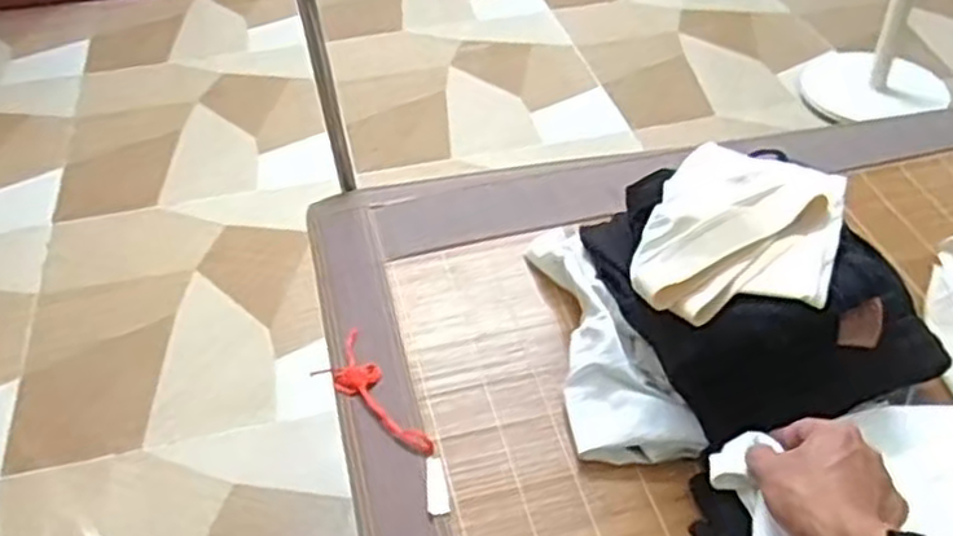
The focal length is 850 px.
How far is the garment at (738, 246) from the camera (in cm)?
70.0
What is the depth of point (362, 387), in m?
0.746
